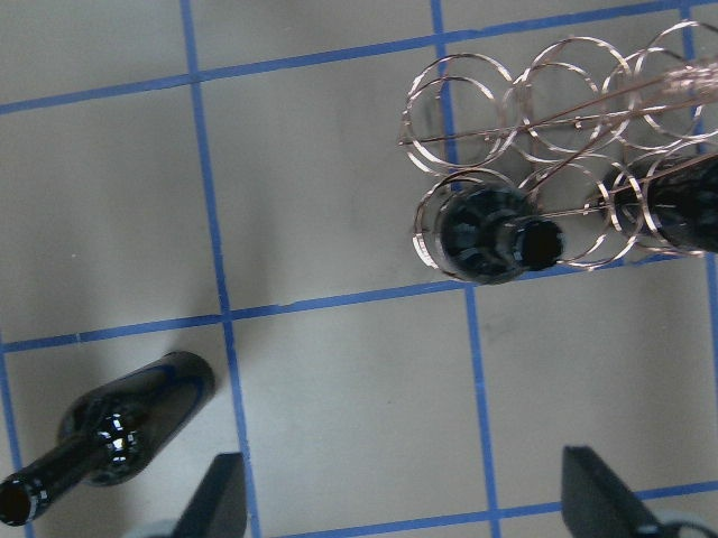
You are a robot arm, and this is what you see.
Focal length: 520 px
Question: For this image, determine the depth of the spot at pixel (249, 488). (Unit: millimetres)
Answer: 532 mm.

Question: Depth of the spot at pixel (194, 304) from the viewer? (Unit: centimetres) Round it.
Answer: 52 cm.

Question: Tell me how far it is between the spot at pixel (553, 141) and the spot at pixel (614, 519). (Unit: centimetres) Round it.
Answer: 45 cm.

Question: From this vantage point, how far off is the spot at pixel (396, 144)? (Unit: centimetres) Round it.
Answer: 51 cm.

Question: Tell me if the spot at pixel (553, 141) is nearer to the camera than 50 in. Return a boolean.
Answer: True

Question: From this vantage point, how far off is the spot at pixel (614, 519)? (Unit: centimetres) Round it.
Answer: 11 cm.

